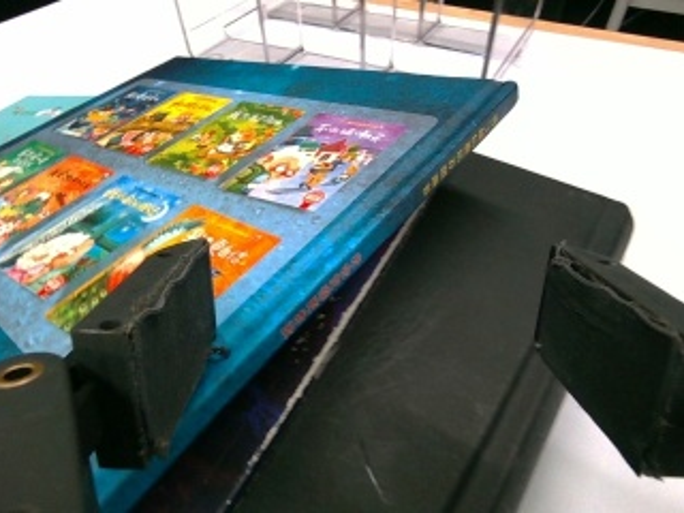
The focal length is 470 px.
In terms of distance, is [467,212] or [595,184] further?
[595,184]

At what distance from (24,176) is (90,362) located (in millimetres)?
169

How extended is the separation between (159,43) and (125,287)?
399mm

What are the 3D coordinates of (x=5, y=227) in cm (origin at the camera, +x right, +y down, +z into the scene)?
(-12.1, -1.0, 16.5)

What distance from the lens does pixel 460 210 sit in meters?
0.184

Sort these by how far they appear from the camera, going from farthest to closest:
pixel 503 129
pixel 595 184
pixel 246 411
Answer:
pixel 503 129 > pixel 595 184 > pixel 246 411

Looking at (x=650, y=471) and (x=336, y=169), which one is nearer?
(x=650, y=471)

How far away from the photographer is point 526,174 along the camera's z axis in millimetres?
198

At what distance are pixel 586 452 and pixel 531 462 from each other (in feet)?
0.148

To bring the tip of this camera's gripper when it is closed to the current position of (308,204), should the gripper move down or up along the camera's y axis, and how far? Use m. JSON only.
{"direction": "up", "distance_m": 0.022}

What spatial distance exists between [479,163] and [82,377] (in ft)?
0.591

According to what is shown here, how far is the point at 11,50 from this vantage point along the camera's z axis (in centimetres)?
40.4

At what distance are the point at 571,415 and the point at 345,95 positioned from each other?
0.500 feet

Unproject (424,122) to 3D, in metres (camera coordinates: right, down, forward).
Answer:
(0.030, -0.049, 0.171)

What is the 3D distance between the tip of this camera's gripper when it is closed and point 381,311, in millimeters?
41

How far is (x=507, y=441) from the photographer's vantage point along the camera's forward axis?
0.123m

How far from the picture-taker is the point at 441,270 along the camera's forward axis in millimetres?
163

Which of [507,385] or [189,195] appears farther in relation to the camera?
[189,195]

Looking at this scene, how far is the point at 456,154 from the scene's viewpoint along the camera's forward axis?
6.18 inches

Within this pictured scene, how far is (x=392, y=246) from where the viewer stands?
0.536 feet

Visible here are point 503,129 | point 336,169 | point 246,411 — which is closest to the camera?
point 246,411

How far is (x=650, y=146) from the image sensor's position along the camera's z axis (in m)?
0.274

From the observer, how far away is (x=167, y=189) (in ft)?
0.546

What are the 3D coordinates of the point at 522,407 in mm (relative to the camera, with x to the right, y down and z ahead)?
(50, 42, 129)

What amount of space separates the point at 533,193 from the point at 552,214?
13 millimetres

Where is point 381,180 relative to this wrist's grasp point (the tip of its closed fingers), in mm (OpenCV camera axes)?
(5, -30, 31)

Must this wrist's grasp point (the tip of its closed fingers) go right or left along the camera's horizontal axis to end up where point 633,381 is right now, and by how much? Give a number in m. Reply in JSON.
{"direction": "right", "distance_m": 0.038}
